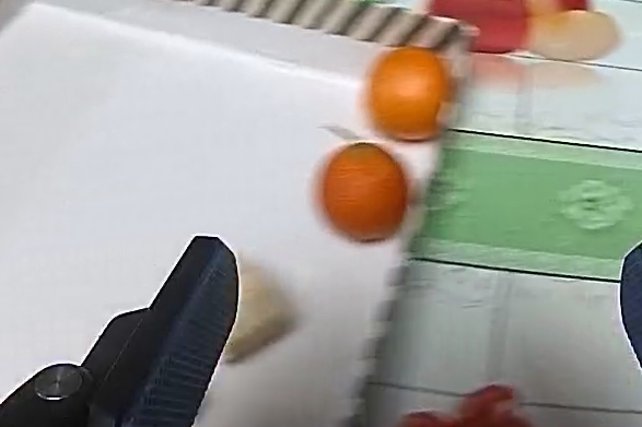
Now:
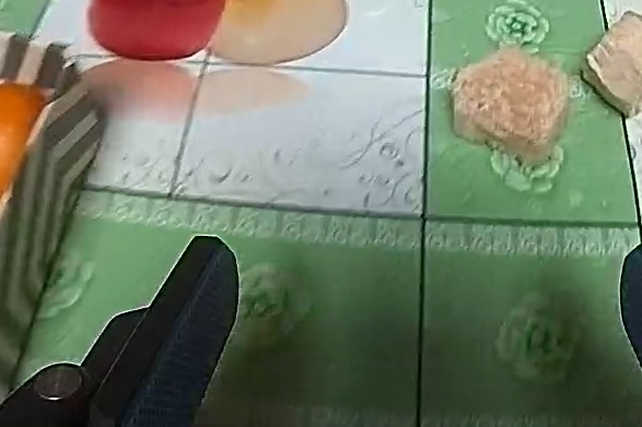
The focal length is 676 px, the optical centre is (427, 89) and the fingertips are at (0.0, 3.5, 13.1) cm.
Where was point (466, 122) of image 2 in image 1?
out of view
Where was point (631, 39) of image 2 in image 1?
out of view
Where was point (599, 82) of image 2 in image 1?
out of view
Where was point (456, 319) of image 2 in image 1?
out of view
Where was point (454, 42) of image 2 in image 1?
out of view
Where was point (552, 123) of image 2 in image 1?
out of view
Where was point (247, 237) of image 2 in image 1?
[578, 163]
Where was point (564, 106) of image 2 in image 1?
out of view
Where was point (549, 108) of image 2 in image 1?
out of view
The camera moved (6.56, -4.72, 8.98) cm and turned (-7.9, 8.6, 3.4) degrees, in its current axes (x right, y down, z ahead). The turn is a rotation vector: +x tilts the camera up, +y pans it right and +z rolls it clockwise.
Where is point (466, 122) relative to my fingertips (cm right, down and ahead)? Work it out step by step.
Match in image 1: out of view, so can't triangulate
Depth ≈ 18.4 cm
Right of the camera = (x - centre x) × depth / focal length = (466 - 427) × 18.4 / 676 = 1.1 cm
Down from the camera = (y - centre y) × depth / focal length = (122 - 89) × 18.4 / 676 = 0.9 cm
From the fingertips = (right, down, depth) - fingertips = (1.1, 0.9, 18.4) - (0.0, 3.5, 13.1) = (1.1, -2.6, 5.3) cm
Between the fingers? no
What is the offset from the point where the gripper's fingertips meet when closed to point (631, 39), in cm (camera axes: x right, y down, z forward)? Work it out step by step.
Match in image 1: out of view, so can't triangulate
Depth ≈ 18.4 cm
Right of the camera ≈ 5.7 cm
Down from the camera ≈ -1.4 cm
From the fingertips = (right, down, depth) - fingertips = (5.7, -1.4, 18.4) - (0.0, 3.5, 13.1) = (5.7, -4.9, 5.3) cm
Between the fingers? no
